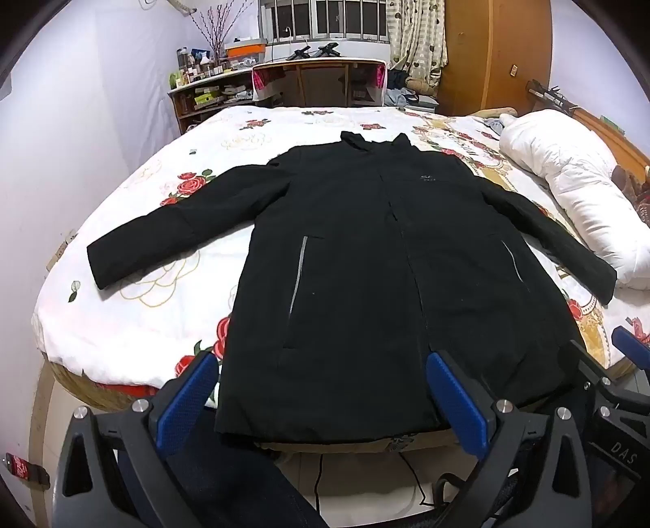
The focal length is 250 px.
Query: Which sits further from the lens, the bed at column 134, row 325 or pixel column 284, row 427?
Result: The bed at column 134, row 325
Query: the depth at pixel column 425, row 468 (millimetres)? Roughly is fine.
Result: 466 millimeters
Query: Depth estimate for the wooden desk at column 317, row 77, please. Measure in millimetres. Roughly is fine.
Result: 1448 millimeters
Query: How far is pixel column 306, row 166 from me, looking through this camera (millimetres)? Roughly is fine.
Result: 521 millimeters
